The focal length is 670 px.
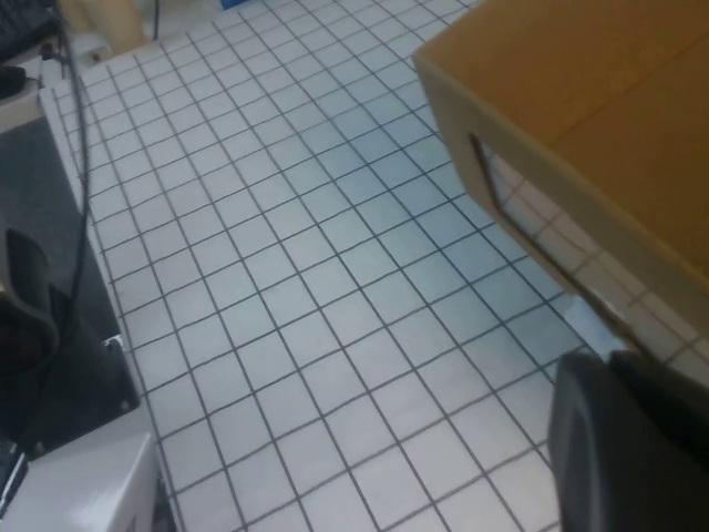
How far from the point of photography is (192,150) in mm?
772

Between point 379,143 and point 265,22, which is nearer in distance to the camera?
point 379,143

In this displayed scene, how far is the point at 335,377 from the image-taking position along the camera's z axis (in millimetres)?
527

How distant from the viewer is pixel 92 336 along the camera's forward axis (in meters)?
0.529

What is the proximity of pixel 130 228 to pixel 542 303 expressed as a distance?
0.419m

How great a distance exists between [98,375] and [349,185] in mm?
300

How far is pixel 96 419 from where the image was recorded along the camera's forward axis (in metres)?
0.539

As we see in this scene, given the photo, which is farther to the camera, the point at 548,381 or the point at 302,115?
the point at 302,115

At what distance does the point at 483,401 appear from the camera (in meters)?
0.487

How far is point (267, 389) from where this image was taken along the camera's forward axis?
532 millimetres

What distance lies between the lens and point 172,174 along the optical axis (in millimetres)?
747

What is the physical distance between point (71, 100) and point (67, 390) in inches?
20.02

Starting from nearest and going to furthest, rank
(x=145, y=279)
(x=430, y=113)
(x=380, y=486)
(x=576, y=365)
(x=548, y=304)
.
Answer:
(x=576, y=365), (x=380, y=486), (x=548, y=304), (x=145, y=279), (x=430, y=113)

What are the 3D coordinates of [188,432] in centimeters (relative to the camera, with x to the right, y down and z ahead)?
(-12.1, 12.3, 51.9)

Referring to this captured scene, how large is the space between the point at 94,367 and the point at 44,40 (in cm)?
60.6

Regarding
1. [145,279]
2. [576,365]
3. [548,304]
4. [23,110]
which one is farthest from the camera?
[23,110]

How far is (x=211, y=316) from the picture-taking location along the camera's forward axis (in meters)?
0.595

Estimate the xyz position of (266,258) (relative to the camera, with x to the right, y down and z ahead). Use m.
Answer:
(-0.074, -0.014, 0.629)

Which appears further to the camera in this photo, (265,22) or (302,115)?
(265,22)

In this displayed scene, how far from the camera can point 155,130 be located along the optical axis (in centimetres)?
81.5

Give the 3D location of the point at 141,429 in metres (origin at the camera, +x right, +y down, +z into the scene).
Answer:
(-0.160, 0.122, 0.528)

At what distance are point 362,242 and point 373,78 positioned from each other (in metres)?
0.273

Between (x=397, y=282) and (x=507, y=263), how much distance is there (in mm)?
95
